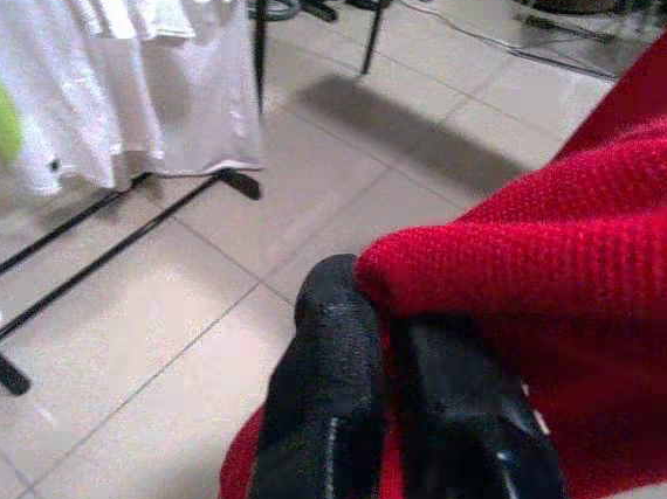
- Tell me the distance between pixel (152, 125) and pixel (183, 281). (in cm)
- I get 33.6 centimeters.
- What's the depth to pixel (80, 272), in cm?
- Somewhere near 101.8 centimeters.
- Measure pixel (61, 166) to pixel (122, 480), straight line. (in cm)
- They're about 56.3 centimeters apart.
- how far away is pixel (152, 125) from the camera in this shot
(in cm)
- Roughly 90.6 centimeters.
